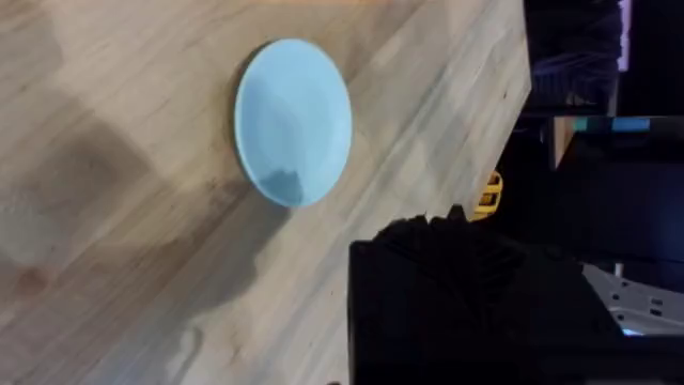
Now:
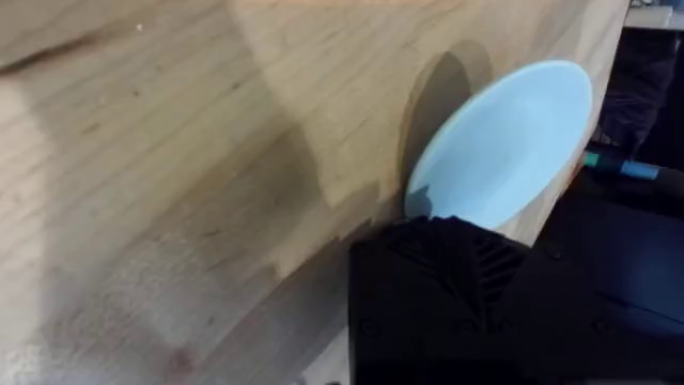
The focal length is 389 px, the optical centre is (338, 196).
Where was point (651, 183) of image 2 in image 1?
[645, 135]
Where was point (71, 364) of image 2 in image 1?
out of view
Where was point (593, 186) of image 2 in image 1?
[588, 149]
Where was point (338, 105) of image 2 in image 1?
[131, 93]
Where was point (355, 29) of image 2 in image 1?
[128, 40]
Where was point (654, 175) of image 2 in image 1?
[646, 127]
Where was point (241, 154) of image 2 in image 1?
[43, 132]
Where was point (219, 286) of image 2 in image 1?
[53, 224]
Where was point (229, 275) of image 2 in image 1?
[60, 216]
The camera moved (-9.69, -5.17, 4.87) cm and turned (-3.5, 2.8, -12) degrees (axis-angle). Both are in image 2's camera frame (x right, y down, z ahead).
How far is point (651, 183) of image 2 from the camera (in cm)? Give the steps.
Match in image 1: (645, 135)
Lens distortion: small
With the camera's turn undone = (645, 135) rotated by (3.5, -2.8, 12) degrees = (625, 175)
Disparity in x = 625 − 651 = -26 px
Pixels from centre = 625 − 338 = 287 px
Depth = (focal length × move right − pixels from centre × move ahead) / disparity = (389 × (-9.69) − 287 × 4.87) / (-26) = (-3769.41 − 1397.69) / (-26) = -5167.1 / (-26) = 198.7 cm
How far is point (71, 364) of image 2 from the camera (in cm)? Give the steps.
Match in image 1: out of view, so can't triangulate
Estimated depth ≈ 8.8 cm
